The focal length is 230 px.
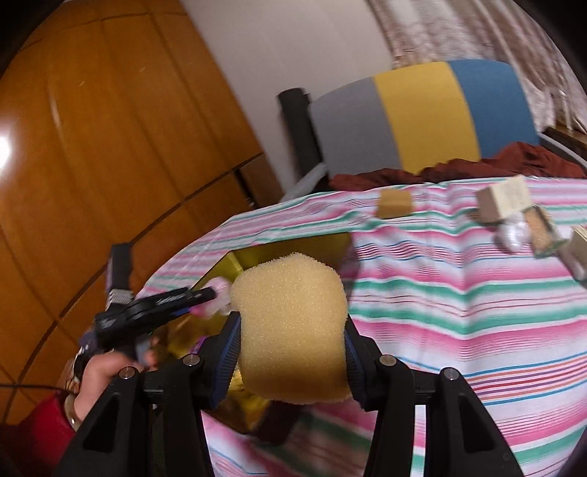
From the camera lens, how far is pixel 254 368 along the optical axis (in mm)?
88

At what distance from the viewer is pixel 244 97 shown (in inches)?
47.96

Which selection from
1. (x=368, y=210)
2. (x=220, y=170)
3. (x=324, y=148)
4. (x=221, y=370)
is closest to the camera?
(x=221, y=370)

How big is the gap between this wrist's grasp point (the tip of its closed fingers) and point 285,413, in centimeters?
11.4

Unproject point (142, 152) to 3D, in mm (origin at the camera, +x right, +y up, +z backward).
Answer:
(-633, 450, -757)

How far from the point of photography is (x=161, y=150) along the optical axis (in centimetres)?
83.4

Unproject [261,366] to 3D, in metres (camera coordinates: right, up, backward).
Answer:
(-0.011, -0.046, -0.087)

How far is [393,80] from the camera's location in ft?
2.21

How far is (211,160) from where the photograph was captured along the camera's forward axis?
1078 mm

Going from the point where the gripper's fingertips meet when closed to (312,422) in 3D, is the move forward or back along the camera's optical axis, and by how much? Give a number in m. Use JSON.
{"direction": "forward", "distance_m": 0.029}

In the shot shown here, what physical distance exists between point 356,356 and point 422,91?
41.50 inches

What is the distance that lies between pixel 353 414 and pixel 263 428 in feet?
0.25

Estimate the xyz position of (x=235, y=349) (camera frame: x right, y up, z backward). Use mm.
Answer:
(-23, -40, -90)

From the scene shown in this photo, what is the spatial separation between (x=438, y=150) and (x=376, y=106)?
0.33m

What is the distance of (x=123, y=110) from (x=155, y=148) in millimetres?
272

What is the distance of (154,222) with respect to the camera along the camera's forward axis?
0.82m

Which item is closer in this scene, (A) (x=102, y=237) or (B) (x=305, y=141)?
(A) (x=102, y=237)

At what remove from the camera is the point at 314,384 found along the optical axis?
3.22 inches

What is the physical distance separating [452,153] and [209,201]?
45.56 inches

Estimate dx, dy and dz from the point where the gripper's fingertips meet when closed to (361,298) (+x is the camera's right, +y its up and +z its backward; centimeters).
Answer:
(8.9, -1.5, -13.5)

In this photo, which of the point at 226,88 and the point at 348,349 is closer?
the point at 348,349

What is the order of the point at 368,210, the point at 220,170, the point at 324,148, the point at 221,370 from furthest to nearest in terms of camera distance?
the point at 220,170
the point at 324,148
the point at 368,210
the point at 221,370

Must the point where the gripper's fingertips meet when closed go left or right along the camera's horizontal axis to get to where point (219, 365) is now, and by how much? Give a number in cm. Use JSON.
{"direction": "left", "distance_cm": 2.6}

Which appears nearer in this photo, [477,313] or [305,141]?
[477,313]

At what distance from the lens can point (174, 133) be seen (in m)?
0.88

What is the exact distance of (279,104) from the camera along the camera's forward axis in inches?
46.45

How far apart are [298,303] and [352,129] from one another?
3.399 feet
